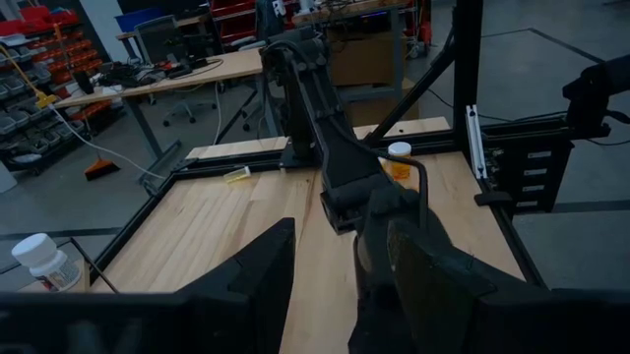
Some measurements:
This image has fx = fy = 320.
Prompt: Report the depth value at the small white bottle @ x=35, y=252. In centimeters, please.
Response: 33.5 cm

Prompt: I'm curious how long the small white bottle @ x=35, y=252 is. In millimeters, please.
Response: 73 mm

